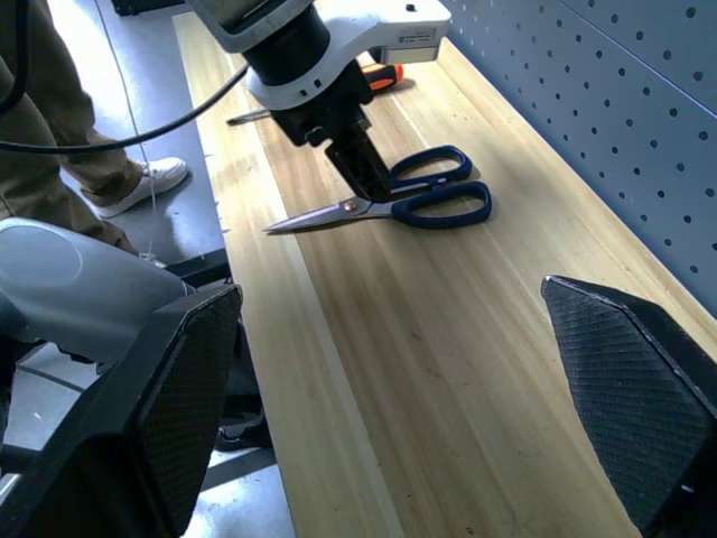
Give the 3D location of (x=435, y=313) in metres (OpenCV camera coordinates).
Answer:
(0.056, 0.031, 0.298)

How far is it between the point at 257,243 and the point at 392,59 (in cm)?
16.7

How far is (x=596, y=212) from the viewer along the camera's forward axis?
0.332 metres

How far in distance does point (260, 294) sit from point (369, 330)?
84 millimetres

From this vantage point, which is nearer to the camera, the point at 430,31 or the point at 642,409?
the point at 642,409

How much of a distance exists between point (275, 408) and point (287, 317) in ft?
0.206

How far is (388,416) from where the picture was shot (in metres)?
0.261

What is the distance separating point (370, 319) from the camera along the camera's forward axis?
299mm

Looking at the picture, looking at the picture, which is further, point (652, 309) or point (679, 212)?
point (679, 212)

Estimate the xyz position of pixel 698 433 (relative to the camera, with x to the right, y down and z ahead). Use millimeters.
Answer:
(47, 22, 59)

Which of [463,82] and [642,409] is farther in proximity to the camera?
[463,82]

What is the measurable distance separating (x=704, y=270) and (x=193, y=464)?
33.1 centimetres

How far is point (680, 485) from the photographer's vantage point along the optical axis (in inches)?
2.45

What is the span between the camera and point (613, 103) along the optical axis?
1.038ft

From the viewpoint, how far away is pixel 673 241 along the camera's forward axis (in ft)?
0.976

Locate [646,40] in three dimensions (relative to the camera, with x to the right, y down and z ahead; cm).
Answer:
(18.7, -14.3, 27.6)

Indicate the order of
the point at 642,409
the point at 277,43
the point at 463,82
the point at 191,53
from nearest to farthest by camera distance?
the point at 642,409
the point at 277,43
the point at 463,82
the point at 191,53

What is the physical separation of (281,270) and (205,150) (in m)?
0.170

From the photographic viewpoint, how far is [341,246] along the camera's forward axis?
33.8 cm

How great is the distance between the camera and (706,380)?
0.061 m

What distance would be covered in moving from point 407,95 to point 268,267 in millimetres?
232

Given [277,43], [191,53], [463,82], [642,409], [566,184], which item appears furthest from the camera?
[191,53]

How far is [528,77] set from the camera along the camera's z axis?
16.14 inches
